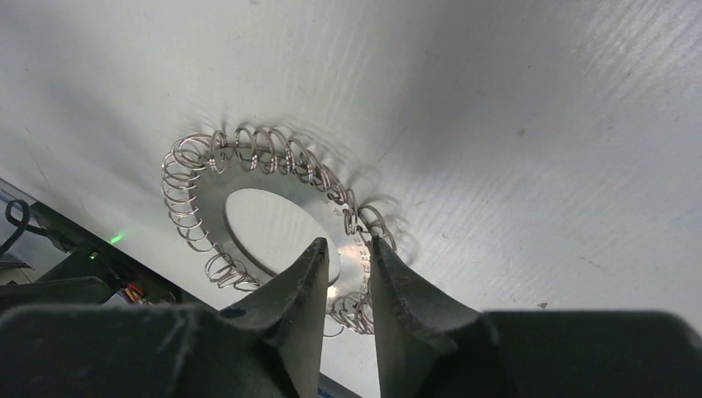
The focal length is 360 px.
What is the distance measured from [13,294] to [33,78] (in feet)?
0.480

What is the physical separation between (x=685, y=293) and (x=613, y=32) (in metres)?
0.110

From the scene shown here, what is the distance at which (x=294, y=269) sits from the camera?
0.104m

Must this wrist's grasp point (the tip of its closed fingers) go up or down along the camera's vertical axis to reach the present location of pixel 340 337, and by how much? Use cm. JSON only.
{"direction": "down", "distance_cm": 9.1}

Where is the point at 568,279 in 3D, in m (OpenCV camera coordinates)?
(0.098, 0.035, 0.160)

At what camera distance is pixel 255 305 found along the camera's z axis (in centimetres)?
7.8

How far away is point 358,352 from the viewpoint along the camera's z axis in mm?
294

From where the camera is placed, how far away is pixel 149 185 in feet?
0.876

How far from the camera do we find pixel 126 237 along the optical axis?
13.86 inches

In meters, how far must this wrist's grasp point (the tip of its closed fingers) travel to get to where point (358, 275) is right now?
0.076

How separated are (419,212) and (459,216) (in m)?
0.019

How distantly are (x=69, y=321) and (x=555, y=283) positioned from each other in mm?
180

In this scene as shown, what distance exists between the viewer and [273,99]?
16.7 cm

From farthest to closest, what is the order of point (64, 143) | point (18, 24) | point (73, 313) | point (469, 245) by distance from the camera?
point (64, 143) > point (18, 24) > point (469, 245) > point (73, 313)

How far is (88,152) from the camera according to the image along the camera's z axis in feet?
0.902

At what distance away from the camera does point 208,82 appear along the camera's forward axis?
178 mm

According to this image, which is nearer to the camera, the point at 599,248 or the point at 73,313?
the point at 73,313

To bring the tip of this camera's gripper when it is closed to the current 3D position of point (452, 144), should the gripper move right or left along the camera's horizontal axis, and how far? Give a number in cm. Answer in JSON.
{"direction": "right", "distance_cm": 4.2}

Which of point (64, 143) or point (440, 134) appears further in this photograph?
point (64, 143)

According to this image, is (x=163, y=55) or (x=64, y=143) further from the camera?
(x=64, y=143)

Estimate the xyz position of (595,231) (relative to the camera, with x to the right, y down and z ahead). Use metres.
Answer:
(0.097, 0.012, 0.140)

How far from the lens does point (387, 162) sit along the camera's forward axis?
163 mm

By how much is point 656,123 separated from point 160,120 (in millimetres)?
235

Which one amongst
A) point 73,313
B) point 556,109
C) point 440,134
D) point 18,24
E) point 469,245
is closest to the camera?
point 73,313

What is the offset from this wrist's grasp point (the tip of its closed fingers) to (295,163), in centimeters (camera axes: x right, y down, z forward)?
(-2.7, -3.7, 3.3)

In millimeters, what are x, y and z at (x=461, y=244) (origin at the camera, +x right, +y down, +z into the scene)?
(53, 20, 174)

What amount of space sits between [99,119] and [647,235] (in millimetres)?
310
